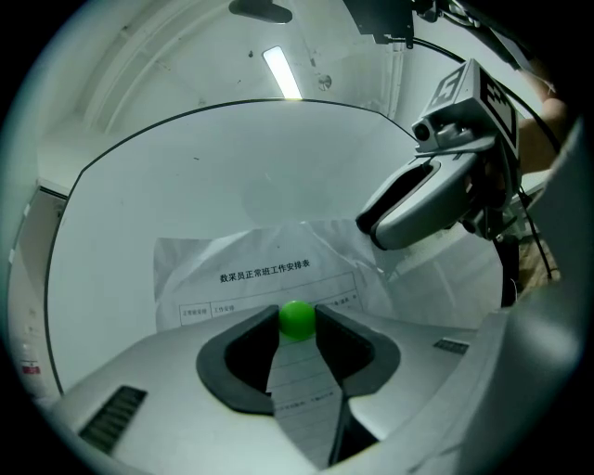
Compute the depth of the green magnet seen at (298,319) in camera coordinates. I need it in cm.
Approx. 11.1 centimetres.
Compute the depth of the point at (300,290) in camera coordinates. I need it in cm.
Approx. 11.0 centimetres.
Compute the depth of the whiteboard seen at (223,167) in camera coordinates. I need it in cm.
Approx. 16.1 centimetres.
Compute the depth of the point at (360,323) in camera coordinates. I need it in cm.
Approx. 7.1 centimetres.
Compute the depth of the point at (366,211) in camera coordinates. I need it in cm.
Approx. 12.2 centimetres.
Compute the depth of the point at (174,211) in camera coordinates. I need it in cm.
Approx. 12.4 centimetres.
